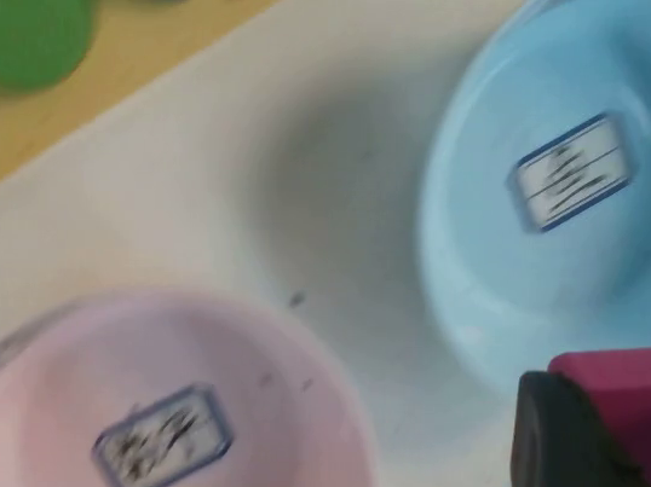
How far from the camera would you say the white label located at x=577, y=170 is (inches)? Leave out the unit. 9.4
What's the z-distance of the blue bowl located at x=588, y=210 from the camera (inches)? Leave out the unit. 9.8
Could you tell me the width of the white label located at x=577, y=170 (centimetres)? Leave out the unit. 2.6
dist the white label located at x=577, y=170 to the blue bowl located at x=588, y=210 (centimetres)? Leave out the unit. 1.7
